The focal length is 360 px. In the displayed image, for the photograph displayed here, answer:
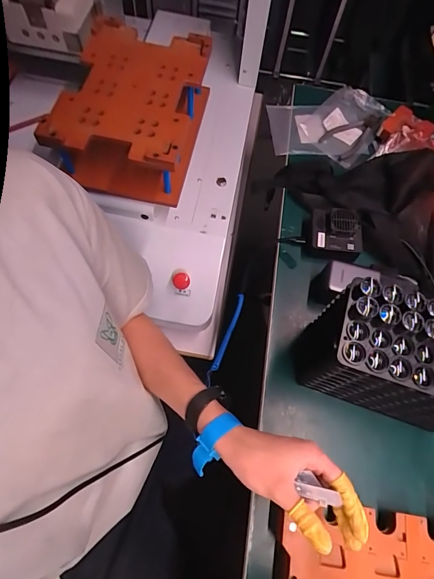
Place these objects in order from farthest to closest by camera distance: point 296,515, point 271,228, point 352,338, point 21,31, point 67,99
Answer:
1. point 271,228
2. point 21,31
3. point 67,99
4. point 352,338
5. point 296,515

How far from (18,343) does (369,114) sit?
2.295 ft

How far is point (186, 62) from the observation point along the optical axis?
542 millimetres

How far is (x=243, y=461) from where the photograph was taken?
13.75 inches

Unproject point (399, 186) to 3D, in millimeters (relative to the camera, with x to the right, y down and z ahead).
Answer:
(281, -158, 551)

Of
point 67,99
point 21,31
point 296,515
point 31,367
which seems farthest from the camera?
point 21,31

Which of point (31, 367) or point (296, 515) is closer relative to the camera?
point (31, 367)

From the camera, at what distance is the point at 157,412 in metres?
0.48

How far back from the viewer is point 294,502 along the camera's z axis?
32.5 cm

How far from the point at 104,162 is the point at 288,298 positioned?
329 millimetres

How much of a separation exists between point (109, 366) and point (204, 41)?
0.51 meters

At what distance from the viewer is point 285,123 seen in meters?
0.67

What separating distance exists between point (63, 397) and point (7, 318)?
0.279ft

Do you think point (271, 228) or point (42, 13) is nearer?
point (42, 13)

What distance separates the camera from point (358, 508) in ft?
1.10

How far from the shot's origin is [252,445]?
0.35m

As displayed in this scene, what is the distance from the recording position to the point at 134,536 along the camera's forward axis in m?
0.65

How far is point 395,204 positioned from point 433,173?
63 mm

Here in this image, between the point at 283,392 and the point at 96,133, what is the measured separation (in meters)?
0.43

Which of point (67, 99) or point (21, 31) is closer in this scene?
point (67, 99)

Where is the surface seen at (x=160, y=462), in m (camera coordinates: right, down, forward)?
(-0.107, 0.326, 0.674)

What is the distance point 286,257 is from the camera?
0.57m

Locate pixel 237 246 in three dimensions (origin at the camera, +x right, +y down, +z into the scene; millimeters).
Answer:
(47, -98, 816)
